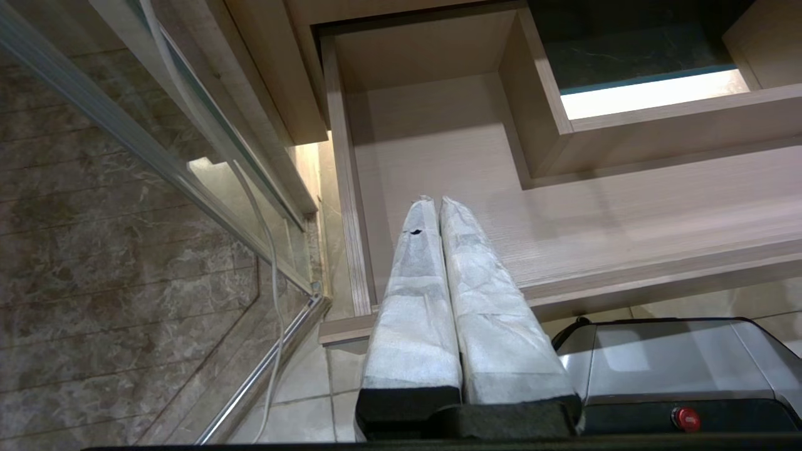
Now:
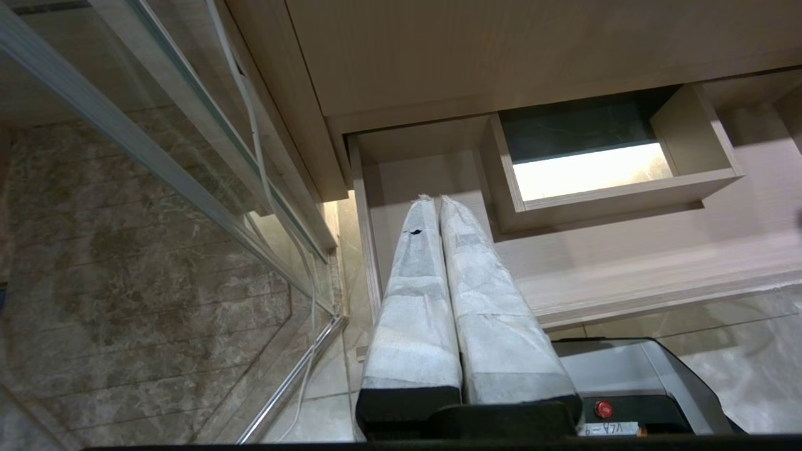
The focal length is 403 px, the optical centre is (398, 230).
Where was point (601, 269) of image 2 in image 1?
[667, 225]
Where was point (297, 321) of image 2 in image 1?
[265, 303]
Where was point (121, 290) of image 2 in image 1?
[46, 266]
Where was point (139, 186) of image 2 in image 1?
[77, 142]
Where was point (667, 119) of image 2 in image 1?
[749, 29]
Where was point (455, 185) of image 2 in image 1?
[469, 117]
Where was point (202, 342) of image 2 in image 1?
[145, 331]
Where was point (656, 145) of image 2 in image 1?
[731, 70]
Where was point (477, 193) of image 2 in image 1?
[498, 127]
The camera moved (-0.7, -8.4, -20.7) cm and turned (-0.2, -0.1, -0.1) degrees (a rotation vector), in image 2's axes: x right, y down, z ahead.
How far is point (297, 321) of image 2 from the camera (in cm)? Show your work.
Match in image 1: (265, 303)
Lens distortion: small
Corrected for the turn = (265, 303) rotated by (0.2, 0.1, 0.1) degrees = (266, 301)
Parallax in x = 266 - 297 = -31 px
Pixels from centre = 266 - 398 = -132 px
Depth = (focal length * move right - pixels from centre * move ahead) / parallax = (403 * (-0.7) - (-132) * (-20.7)) / (-31) = (-282.1 - 2732.4) / (-31) = -3014.5 / (-31) = 97.2 cm
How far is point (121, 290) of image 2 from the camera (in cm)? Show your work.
Match in image 1: (46, 266)
Lens distortion: small
Corrected for the turn = (46, 266) rotated by (0.2, 0.1, 0.1) degrees = (47, 264)
Parallax in x = 47 - 121 = -74 px
Pixels from centre = 47 - 398 = -351 px
Depth = (focal length * move right - pixels from centre * move ahead) / parallax = (403 * (-0.7) - (-351) * (-20.7)) / (-74) = (-282.1 - 7265.7) / (-74) = -7547.8 / (-74) = 102.0 cm
